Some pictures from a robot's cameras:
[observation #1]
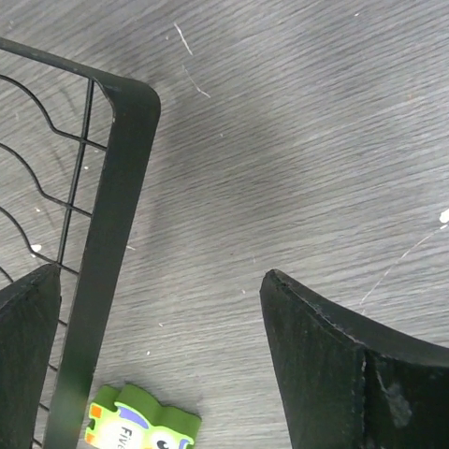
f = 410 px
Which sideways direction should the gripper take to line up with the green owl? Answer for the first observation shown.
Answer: left
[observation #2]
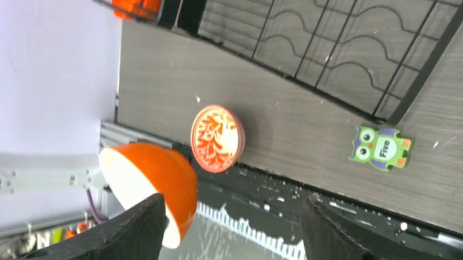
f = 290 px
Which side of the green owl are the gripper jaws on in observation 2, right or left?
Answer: left
